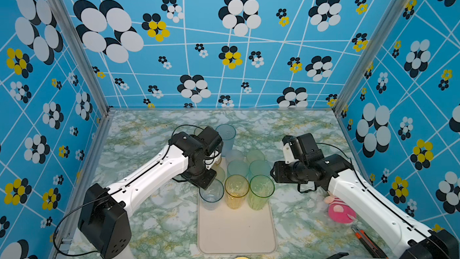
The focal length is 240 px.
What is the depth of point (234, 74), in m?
1.123
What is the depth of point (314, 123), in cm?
117.0
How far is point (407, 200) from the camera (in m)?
0.840
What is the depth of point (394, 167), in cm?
89.0
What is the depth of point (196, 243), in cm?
82.2
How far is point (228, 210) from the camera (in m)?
0.899
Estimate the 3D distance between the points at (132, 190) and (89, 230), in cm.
11.4
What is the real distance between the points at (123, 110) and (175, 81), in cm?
32.2
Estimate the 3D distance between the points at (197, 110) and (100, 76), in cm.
48.4
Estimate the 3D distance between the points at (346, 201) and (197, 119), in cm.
76.9
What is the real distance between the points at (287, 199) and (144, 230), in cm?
54.1
